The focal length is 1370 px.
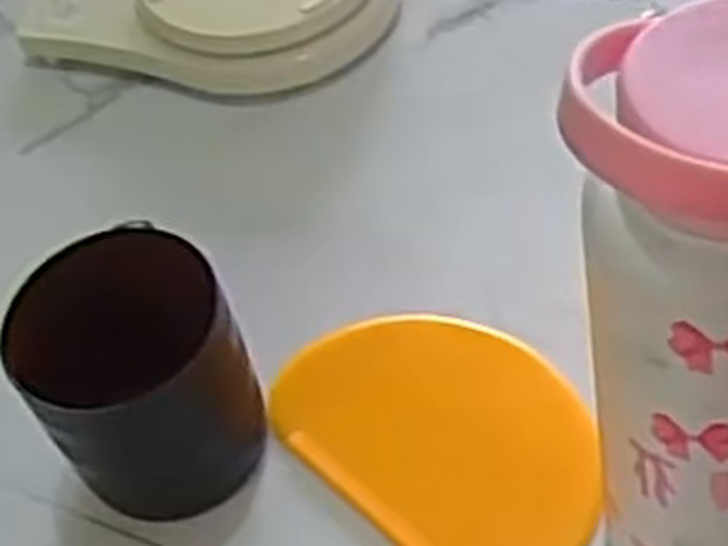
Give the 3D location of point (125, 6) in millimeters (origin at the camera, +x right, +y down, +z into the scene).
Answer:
(-123, -138, 726)

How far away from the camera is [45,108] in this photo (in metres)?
0.741

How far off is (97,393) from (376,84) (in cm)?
26.8

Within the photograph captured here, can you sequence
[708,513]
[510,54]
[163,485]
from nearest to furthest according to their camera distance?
[708,513], [163,485], [510,54]

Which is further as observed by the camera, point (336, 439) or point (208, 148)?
point (208, 148)

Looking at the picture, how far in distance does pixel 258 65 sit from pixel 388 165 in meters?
0.090

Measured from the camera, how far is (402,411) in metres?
0.573

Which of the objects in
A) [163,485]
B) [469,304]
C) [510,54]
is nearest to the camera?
[163,485]

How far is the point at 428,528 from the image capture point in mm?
540

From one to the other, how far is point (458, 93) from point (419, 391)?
0.179 m

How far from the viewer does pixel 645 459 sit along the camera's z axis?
1.418ft

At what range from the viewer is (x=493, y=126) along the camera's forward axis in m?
0.670

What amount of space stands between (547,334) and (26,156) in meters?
0.299

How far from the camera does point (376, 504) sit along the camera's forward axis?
552 mm

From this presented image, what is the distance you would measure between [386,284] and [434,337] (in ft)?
0.154

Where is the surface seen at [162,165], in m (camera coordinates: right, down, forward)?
(-0.101, -0.054, 0.706)

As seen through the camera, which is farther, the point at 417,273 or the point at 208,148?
the point at 208,148

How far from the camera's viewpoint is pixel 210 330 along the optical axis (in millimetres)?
518

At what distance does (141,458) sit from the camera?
0.535 meters

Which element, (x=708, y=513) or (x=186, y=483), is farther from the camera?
(x=186, y=483)

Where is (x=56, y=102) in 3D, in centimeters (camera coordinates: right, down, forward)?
(-16.1, -9.0, 74.0)

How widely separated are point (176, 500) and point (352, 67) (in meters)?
0.258

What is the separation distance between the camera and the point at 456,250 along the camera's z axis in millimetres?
631
